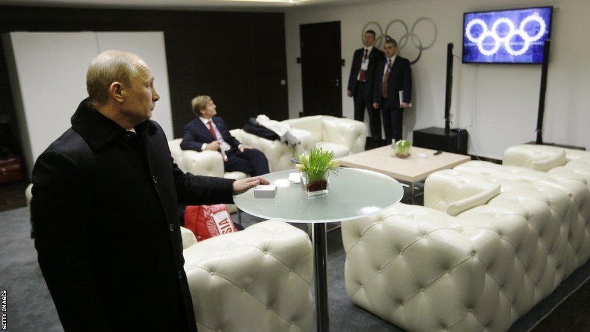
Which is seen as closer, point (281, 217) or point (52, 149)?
point (52, 149)

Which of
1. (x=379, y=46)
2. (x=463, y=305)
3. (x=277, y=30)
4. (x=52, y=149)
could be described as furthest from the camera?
(x=277, y=30)

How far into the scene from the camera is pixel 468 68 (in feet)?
18.9

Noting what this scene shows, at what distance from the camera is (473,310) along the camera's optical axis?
2.02 m

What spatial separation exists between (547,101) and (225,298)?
4716 millimetres

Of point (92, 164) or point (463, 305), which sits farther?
point (463, 305)

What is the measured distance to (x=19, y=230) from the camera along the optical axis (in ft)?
13.6

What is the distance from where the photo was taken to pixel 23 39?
5.19m

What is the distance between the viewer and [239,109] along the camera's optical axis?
25.4 ft

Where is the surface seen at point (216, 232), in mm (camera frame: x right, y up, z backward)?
(-436, -371, -2555)

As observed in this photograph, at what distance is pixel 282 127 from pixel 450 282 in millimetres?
2701

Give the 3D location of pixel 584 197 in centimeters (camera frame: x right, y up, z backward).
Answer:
(167, -18, -264)

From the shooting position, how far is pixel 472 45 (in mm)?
5527

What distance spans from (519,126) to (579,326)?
3.55m

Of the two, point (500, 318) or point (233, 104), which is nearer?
point (500, 318)

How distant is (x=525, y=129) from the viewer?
5.38 meters

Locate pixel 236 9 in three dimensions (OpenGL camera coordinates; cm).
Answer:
(-92, 244, -714)

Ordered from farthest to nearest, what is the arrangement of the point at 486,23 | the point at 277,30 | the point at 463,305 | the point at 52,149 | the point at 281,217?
the point at 277,30, the point at 486,23, the point at 463,305, the point at 281,217, the point at 52,149

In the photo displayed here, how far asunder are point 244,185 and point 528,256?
4.76 ft

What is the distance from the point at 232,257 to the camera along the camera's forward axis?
184 centimetres

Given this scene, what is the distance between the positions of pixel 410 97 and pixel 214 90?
3.10 meters

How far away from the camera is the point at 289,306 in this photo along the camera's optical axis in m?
2.05

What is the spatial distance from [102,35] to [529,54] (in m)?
5.05
